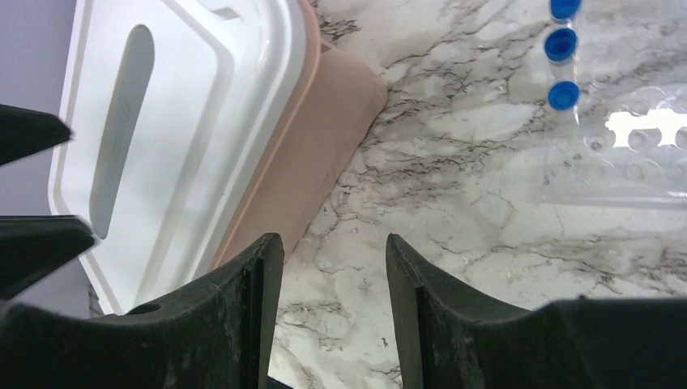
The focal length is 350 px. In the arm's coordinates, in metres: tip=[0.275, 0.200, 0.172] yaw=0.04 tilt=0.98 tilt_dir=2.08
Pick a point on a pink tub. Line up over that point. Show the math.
Pink tub: at (324, 138)
Where the gripper would land: (451, 213)
Gap right in the image ≈ -0.063 m
Gap up in the image ≈ 0.057 m
Image right, in the arm's axes = (cos(yaw), sin(yaw)) = (cos(0.04), sin(0.04)) = (0.999, 0.040)
Image up, in the arm's axes = (-sin(yaw), cos(yaw)) = (-0.040, 0.999)
Move = gap right × image right + gap up × image up = -0.063 × (0.999, 0.040) + 0.057 × (-0.040, 0.999) = (-0.065, 0.054) m
Goal = tip + move = (0.275, 0.200) + (-0.065, 0.054) = (0.210, 0.254) m
Distance to move = √((-0.065)² + 0.054²) = 0.085 m
Lined up already (within 0.02 m)? 0.085 ≥ 0.02, so no
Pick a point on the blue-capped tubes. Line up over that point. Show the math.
Blue-capped tubes: at (561, 44)
Where the gripper would land: (451, 213)
Gap right in the image ≈ 0.079 m
Gap up in the image ≈ 0.087 m
Image right, in the arm's axes = (cos(yaw), sin(yaw)) = (cos(0.04), sin(0.04)) = (0.999, 0.040)
Image up, in the arm's axes = (-sin(yaw), cos(yaw)) = (-0.040, 0.999)
Move = gap right × image right + gap up × image up = 0.079 × (0.999, 0.040) + 0.087 × (-0.040, 0.999) = (0.075, 0.090) m
Goal = tip + move = (0.275, 0.200) + (0.075, 0.090) = (0.350, 0.290) m
Distance to move = √(0.075² + 0.090²) = 0.117 m
Lined up already (within 0.02 m)? 0.117 ≥ 0.02, so no
